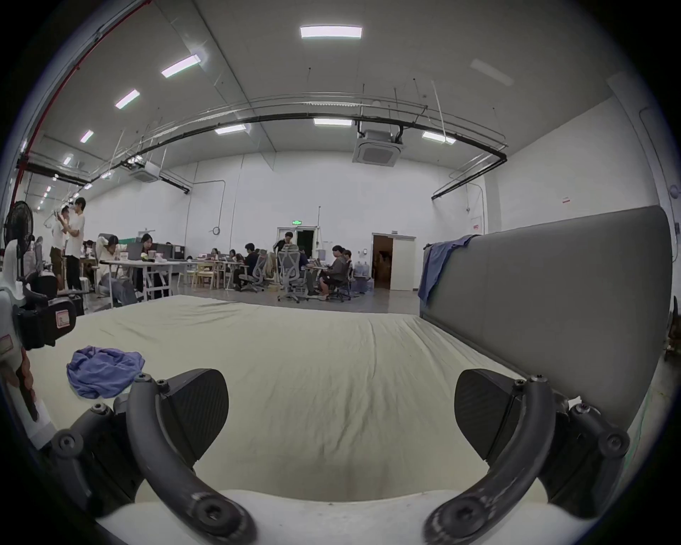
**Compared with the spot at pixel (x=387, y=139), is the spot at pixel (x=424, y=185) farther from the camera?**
yep

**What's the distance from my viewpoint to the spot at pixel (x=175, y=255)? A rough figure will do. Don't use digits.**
twenty-one feet

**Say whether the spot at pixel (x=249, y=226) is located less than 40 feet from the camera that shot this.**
yep

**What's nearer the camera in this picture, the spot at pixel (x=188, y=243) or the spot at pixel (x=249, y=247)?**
the spot at pixel (x=249, y=247)

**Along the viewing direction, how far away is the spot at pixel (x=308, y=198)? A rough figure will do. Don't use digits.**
twenty-three feet

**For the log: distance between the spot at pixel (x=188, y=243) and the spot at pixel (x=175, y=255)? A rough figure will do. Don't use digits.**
three feet

